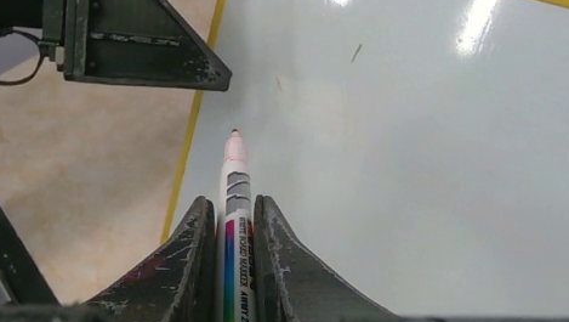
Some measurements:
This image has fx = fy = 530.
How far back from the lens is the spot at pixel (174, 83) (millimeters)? 277
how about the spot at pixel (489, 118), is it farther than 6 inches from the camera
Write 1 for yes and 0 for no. 1
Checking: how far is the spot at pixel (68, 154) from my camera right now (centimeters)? 54.3
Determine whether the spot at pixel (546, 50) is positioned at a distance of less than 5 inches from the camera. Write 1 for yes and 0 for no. 0
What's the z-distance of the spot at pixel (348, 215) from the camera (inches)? 12.3
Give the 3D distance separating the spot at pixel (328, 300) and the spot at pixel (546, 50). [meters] 0.214
